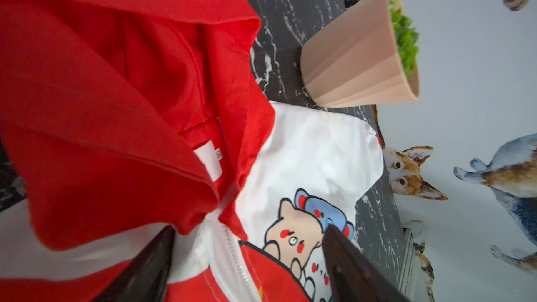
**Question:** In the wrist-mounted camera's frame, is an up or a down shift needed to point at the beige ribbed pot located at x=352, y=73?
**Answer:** Go up.

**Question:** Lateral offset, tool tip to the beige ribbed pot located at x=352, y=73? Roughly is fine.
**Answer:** Roughly 0.12 m right.

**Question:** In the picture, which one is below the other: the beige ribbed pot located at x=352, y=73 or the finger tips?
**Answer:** In the picture, the finger tips are below the beige ribbed pot located at x=352, y=73.

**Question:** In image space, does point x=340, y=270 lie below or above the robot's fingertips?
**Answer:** Point x=340, y=270 appears below the robot's fingertips in the frame.

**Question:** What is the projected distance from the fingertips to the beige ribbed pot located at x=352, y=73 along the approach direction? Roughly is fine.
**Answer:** Roughly 0.17 m.

